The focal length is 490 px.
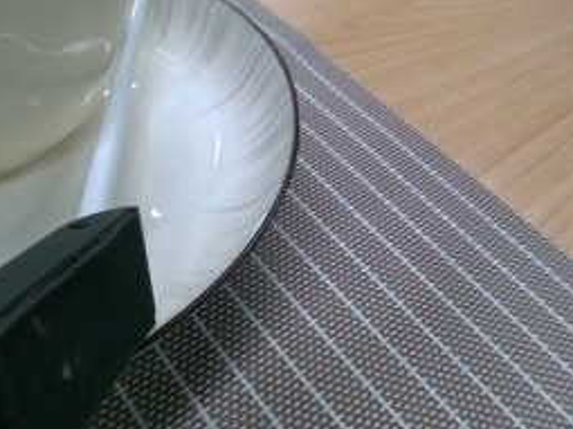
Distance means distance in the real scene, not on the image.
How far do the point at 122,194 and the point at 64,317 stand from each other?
10.0 cm

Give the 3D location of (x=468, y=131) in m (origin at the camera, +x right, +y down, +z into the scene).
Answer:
(0.077, -0.035, 0.199)

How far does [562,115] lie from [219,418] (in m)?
0.193

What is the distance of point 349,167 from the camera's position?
182 mm

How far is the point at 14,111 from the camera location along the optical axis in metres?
0.129

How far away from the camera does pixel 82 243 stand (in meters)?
0.074

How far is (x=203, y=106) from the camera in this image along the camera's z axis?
185 millimetres

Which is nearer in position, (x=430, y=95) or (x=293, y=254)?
(x=293, y=254)

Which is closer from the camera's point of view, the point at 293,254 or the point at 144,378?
the point at 144,378

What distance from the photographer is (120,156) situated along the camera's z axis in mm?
173

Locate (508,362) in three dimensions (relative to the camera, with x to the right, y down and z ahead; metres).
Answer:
(0.066, 0.044, 0.136)

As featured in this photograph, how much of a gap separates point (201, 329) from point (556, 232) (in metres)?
0.129

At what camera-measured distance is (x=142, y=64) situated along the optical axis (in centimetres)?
19.9

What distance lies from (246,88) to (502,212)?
10.3cm

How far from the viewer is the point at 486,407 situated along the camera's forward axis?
12.8 centimetres

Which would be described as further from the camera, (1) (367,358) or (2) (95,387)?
(1) (367,358)

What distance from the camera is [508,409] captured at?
0.420 feet

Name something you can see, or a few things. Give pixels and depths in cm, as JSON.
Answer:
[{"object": "pale strip", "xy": [113, 106], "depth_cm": 18.6}]
